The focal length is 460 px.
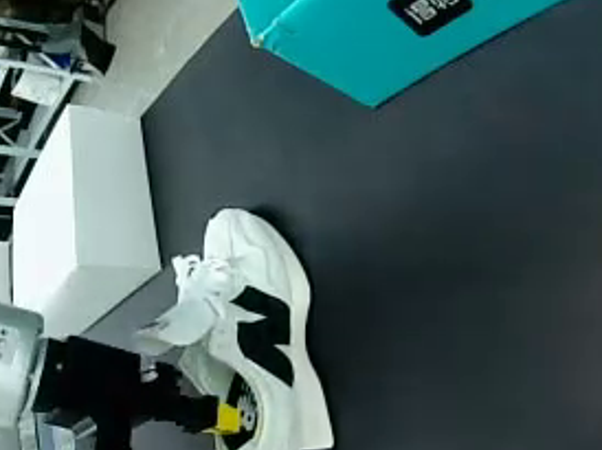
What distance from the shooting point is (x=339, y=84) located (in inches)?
16.28

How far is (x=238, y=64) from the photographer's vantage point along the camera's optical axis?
62.1cm

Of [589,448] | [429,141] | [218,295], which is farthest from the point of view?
[218,295]

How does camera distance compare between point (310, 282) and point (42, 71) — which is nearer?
point (310, 282)

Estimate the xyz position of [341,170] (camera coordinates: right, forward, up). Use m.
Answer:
(0.042, 0.473, 0.057)

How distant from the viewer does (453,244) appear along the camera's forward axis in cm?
37.8

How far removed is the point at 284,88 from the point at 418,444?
0.42 metres

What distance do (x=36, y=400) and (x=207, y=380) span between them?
0.584 feet

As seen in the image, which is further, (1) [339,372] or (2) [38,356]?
(1) [339,372]

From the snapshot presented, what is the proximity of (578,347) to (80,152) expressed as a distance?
0.69m

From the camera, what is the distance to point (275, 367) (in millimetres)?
412

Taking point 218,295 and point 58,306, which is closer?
point 218,295

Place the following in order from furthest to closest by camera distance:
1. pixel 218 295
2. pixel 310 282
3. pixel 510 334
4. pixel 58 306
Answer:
pixel 58 306, pixel 310 282, pixel 218 295, pixel 510 334

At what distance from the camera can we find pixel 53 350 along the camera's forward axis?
29.9 centimetres

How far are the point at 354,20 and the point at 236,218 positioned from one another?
0.25 metres

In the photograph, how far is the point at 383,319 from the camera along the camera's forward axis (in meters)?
0.41

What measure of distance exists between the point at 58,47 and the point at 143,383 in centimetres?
339.0

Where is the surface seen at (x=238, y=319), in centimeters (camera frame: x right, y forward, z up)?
(-5.9, 42.5, -8.9)

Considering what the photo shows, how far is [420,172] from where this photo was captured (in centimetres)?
41.1

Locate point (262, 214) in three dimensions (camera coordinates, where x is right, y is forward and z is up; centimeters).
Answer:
(-4.4, 54.2, 1.3)

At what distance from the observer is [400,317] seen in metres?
0.40

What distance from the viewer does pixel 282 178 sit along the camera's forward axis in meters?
0.53

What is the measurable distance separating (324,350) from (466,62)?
0.31 m
